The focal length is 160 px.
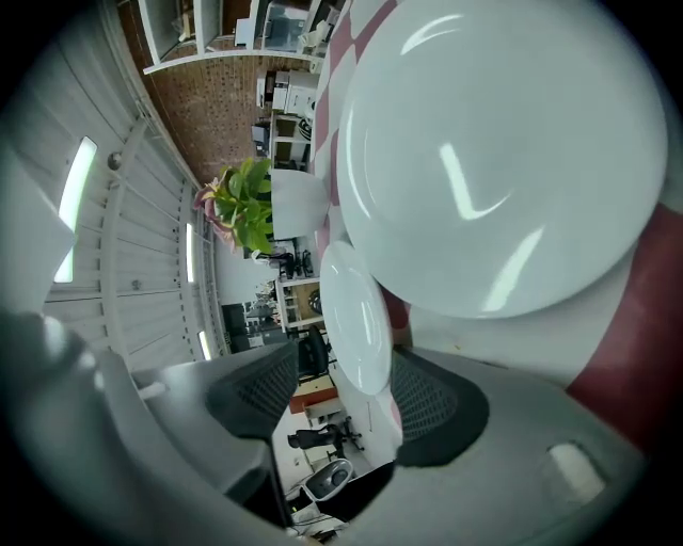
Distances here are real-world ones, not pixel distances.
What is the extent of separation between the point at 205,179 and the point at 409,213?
4.62 meters

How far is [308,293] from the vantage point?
193.7cm

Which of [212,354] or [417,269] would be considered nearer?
[417,269]

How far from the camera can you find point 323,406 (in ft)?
8.13

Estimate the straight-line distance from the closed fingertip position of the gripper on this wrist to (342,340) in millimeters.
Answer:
74

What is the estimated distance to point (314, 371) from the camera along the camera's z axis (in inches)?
64.74

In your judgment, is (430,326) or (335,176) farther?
(335,176)

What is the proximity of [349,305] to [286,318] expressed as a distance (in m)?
1.82

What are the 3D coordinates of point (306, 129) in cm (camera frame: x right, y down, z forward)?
(-40.4, -159.1, 150.0)

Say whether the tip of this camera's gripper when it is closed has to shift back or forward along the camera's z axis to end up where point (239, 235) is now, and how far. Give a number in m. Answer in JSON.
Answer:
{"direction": "forward", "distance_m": 0.040}

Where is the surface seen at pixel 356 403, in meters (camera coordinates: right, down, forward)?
(0.217, 1.977, 1.947)

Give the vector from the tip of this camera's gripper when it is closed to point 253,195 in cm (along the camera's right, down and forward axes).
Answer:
(-7.5, -12.0, 2.5)

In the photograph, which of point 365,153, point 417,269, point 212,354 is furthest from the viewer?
point 212,354

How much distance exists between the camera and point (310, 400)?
254.8 cm

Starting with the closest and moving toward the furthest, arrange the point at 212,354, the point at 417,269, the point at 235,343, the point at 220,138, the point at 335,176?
the point at 417,269 → the point at 335,176 → the point at 220,138 → the point at 212,354 → the point at 235,343

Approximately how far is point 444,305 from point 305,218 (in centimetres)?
16.5

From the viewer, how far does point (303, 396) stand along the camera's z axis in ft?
8.28

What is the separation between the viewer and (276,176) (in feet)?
0.51

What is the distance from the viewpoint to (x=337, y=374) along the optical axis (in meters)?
2.58

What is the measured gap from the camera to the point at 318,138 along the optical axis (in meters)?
0.19

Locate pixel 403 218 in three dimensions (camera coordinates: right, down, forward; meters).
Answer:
(0.030, -0.024, 0.074)

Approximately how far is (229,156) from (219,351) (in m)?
4.73

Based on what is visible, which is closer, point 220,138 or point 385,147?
point 385,147

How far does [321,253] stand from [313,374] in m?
1.92

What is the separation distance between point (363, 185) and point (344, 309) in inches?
4.70

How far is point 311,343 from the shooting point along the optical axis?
1857 millimetres

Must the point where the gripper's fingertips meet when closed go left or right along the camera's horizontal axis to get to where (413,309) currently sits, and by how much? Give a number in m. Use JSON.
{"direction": "right", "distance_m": 0.046}
